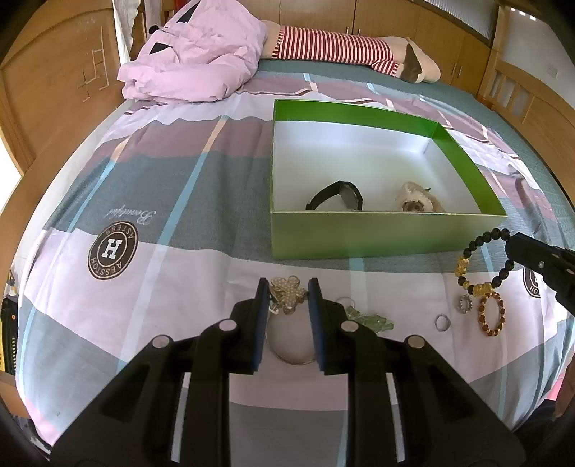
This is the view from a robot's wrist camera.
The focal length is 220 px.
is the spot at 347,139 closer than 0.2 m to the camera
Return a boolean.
false
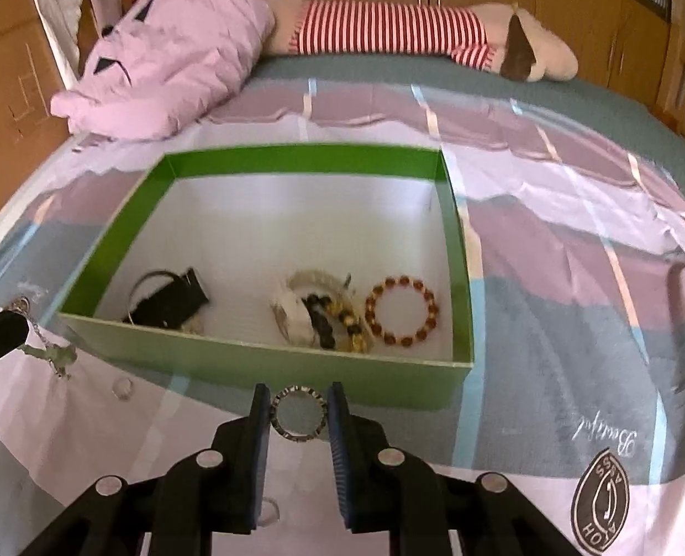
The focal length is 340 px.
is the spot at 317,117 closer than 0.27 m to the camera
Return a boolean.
false
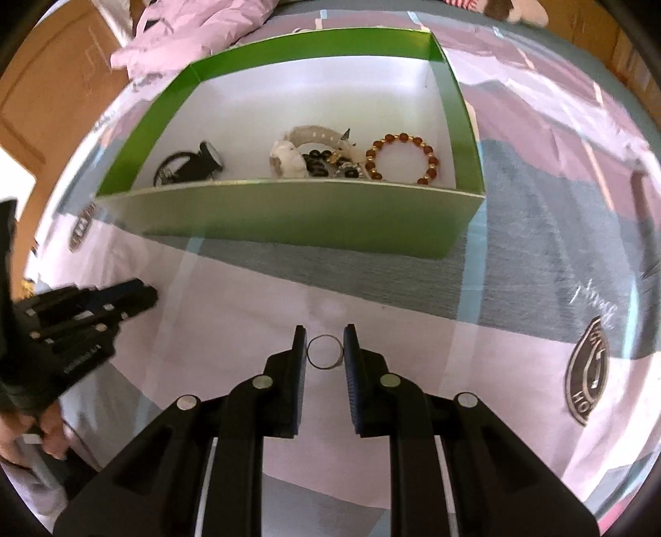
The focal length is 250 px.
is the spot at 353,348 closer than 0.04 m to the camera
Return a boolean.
false
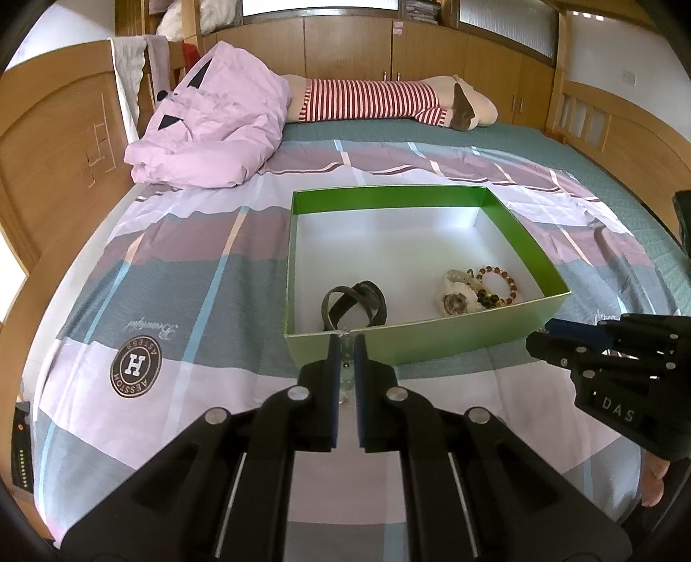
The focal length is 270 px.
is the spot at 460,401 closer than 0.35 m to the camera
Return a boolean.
true
